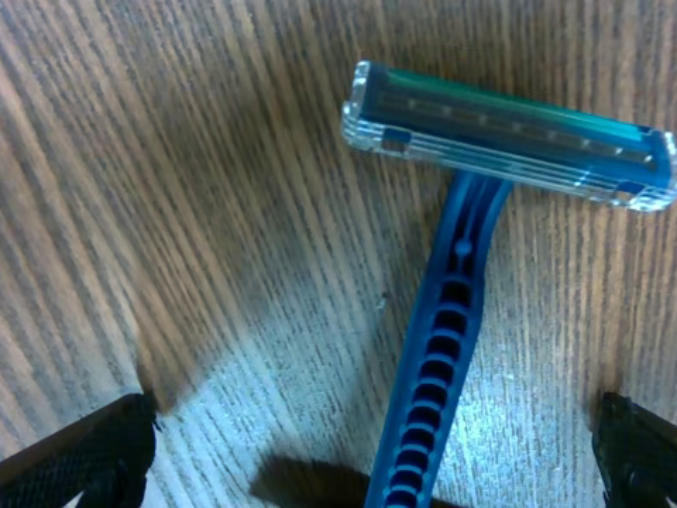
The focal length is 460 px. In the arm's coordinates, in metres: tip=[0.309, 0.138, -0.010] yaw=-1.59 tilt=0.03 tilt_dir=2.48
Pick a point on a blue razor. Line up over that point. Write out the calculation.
Blue razor: pixel (509, 140)
Going straight down, the gripper lands at: (373, 417)
Gap right in the image ≈ 0.018 m
Gap up in the image ≈ 0.060 m
Image right, in the arm's axes = (cos(yaw), sin(yaw)) = (cos(-1.59), sin(-1.59)) = (-0.019, -1.000)
Image up, in the arm's axes = (-sin(yaw), cos(yaw)) = (1.000, -0.019)
Move = gap right × image right + gap up × image up = 0.018 × (-0.019, -1.000) + 0.060 × (1.000, -0.019) = (0.060, -0.019) m
Target = tip + move = (0.309, 0.138) + (0.060, -0.019) = (0.369, 0.119) m
Length of the move = √(0.060² + (-0.019)²) = 0.063 m
Already lined up (within 0.02 m)? 0.063 ≥ 0.02, so no
